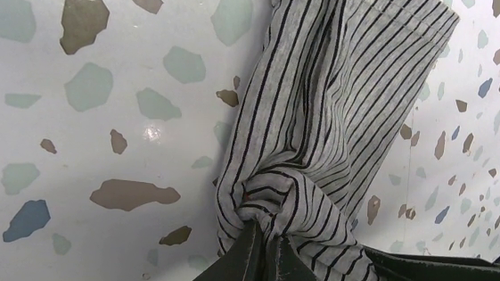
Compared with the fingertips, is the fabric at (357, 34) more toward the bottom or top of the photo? The fabric at (357, 34) is closer to the top edge than the fingertips.
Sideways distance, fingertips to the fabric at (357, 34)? Close to 4.0 cm right.
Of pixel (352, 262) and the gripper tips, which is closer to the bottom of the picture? Pixel (352, 262) is closer to the bottom edge than the gripper tips.
